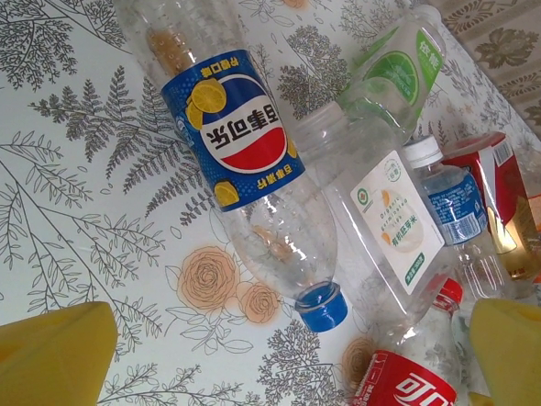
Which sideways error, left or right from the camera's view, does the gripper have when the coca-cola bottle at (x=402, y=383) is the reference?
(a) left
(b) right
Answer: a
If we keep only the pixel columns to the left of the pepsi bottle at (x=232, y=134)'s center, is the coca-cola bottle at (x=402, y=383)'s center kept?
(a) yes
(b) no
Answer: b
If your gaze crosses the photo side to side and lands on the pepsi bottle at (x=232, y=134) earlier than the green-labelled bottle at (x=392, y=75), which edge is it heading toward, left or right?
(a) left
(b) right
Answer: b
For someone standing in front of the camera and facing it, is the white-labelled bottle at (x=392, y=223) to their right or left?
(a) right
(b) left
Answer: b
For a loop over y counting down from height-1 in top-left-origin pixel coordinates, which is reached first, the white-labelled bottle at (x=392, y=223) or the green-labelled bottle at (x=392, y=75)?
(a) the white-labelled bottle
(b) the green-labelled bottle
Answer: a
